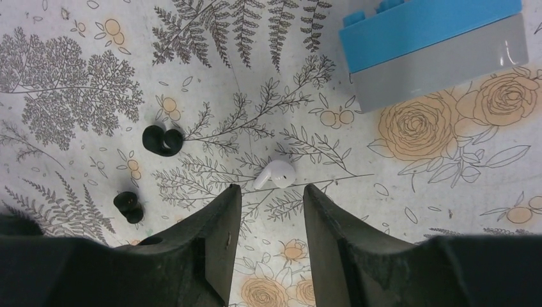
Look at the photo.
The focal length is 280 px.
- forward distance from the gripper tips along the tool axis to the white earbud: 0.026 m
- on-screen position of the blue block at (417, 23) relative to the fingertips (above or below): above
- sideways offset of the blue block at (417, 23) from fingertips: 0.058 m to the right
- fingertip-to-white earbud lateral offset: 0.005 m to the right
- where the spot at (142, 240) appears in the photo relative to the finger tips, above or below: below
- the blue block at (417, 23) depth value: 0.109 m
